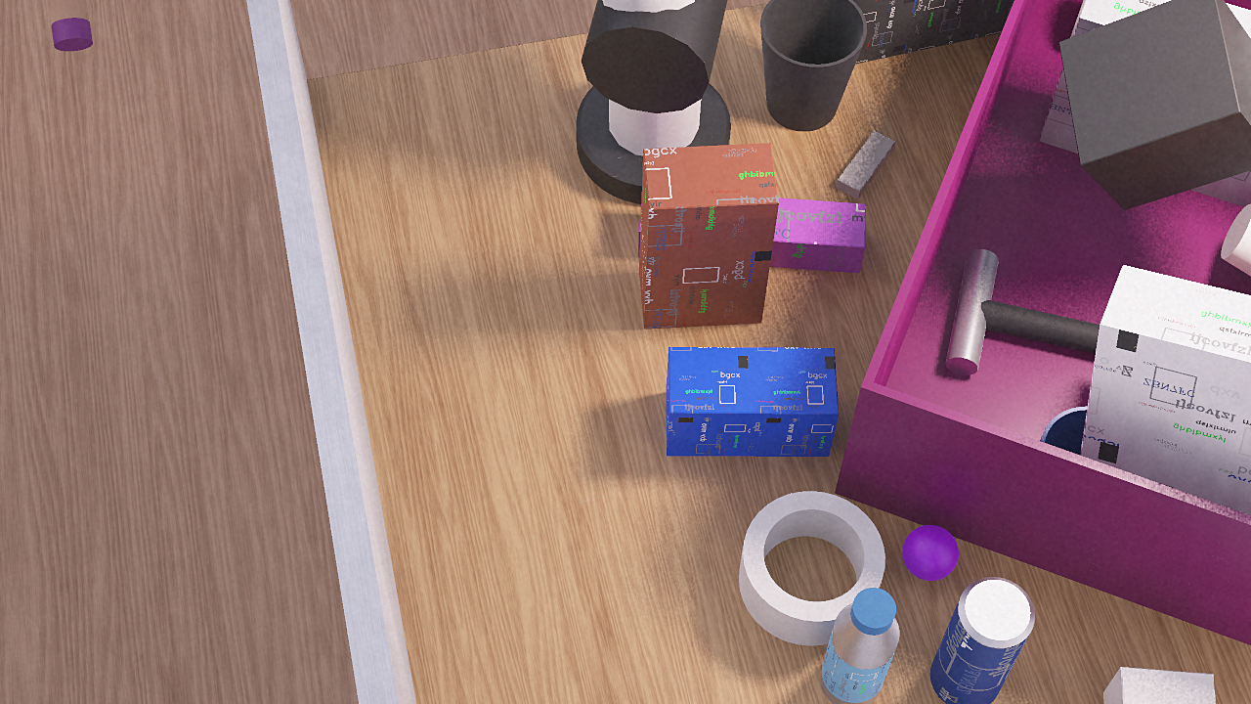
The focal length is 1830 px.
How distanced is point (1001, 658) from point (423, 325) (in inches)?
21.88

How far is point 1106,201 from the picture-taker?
160.4 centimetres

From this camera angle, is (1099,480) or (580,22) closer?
(1099,480)

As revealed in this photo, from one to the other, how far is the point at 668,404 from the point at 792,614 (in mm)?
192

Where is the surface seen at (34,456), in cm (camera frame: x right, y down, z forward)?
(-75.9, 13.4, 235.4)

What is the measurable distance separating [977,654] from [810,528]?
0.649 feet

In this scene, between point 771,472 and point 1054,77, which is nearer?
point 771,472

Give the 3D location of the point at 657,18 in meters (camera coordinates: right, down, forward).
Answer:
(0.025, -0.259, 1.422)

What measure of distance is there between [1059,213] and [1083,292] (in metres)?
0.082

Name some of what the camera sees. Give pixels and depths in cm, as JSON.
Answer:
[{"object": "block", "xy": [866, 164], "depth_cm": 160.8}, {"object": "box", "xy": [707, 234], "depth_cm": 141.9}]

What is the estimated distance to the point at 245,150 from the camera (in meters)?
2.608

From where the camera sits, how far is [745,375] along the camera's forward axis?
4.687 ft

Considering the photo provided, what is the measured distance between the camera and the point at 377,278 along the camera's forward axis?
1.557 meters

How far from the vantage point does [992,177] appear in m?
1.616

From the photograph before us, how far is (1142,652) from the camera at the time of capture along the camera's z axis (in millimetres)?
1392

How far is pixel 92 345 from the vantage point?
8.003 ft

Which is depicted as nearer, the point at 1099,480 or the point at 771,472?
the point at 1099,480

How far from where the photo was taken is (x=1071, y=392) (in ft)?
4.936
